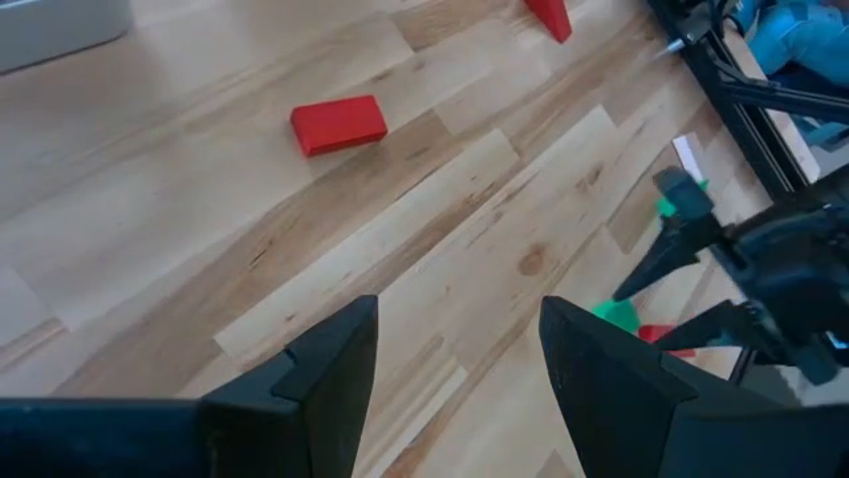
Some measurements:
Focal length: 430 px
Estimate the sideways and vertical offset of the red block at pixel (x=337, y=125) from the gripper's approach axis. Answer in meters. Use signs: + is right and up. [-0.073, 0.031]
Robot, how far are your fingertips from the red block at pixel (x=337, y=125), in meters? 0.223
